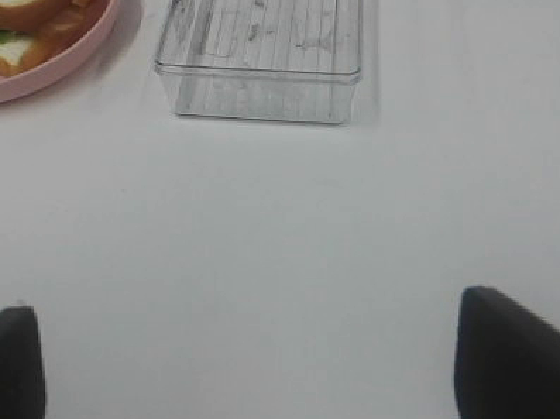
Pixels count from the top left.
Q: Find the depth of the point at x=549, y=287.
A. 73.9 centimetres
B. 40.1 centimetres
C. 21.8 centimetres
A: B
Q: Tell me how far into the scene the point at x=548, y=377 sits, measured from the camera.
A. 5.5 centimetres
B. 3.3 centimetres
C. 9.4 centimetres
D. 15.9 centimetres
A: C
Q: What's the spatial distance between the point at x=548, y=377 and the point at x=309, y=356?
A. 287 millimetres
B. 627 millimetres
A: A
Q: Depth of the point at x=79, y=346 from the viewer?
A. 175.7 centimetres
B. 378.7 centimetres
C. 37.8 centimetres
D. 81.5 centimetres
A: C
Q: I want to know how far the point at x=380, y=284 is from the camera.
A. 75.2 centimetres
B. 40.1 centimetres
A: B
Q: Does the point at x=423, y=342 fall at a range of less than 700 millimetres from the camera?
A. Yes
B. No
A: A
